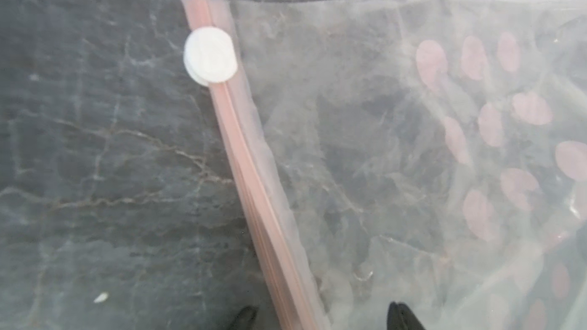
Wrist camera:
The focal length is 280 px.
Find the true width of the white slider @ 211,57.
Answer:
1.6cm
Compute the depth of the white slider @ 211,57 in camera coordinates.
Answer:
9.3cm
